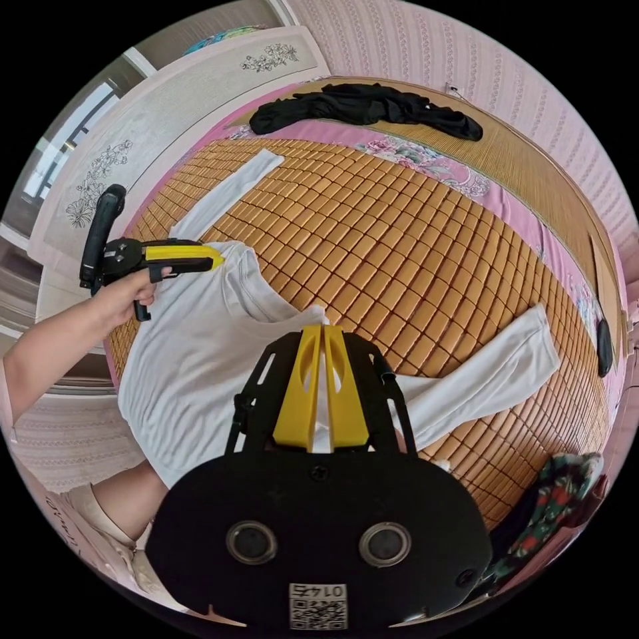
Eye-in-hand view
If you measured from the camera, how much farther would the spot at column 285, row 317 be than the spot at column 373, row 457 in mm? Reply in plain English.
Around 208 mm deeper.
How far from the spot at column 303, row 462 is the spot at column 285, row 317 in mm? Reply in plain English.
Around 219 mm.
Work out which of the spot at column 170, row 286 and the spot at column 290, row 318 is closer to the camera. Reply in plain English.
I'd say the spot at column 290, row 318.
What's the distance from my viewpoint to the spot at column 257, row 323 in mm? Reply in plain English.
The spot at column 257, row 323 sits about 261 mm away.
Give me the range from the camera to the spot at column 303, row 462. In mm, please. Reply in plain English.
46 mm from the camera.
